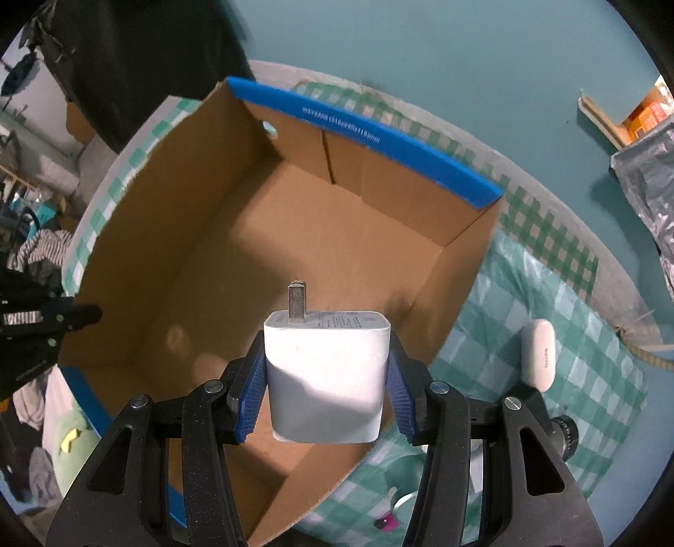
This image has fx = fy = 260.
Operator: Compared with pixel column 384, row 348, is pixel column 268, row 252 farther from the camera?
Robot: yes
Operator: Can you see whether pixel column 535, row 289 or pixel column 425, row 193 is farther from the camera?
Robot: pixel column 535, row 289
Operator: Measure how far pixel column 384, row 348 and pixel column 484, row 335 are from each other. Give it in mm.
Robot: about 168 mm
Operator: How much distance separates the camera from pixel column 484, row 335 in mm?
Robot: about 207 mm
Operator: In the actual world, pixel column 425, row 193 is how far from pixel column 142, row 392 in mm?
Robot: about 328 mm
